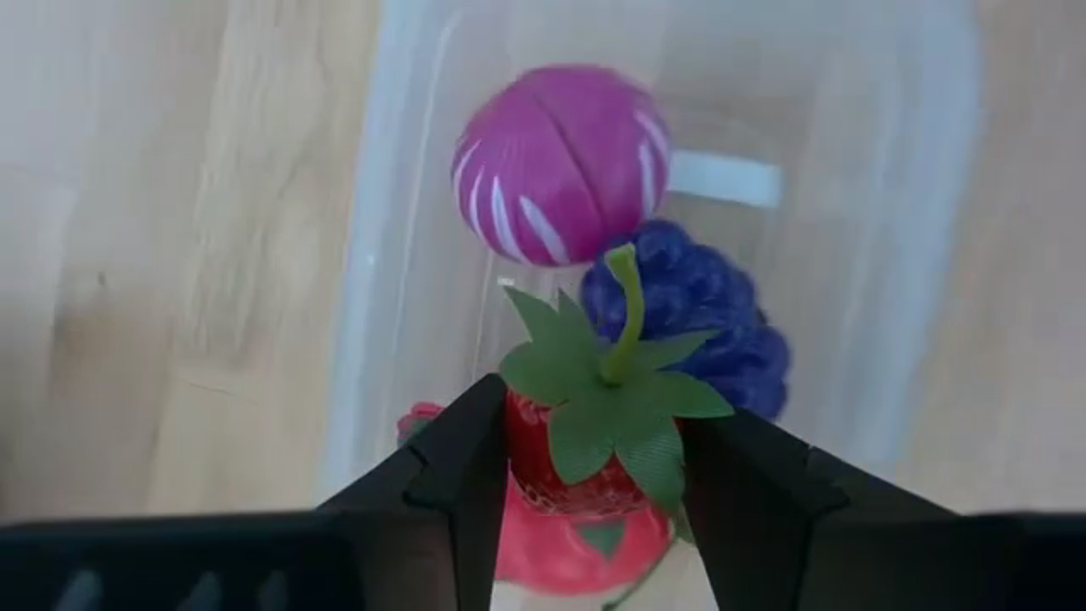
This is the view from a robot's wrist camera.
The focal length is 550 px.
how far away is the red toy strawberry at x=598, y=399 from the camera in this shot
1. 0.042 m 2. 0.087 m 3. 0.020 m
2
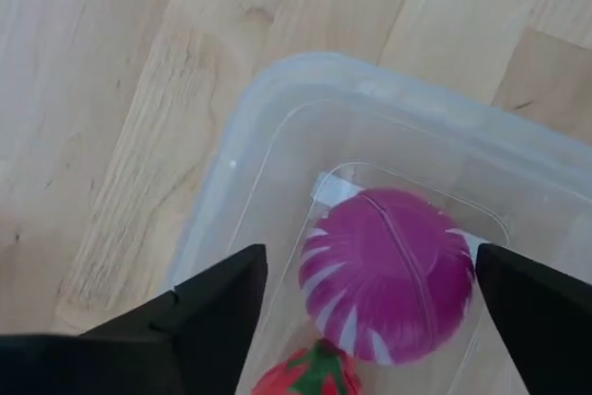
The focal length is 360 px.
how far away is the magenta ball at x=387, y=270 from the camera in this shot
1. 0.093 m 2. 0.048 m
1
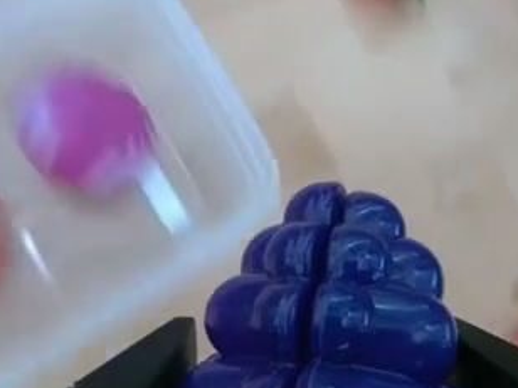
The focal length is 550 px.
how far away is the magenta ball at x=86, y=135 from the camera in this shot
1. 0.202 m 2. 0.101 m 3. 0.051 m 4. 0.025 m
1
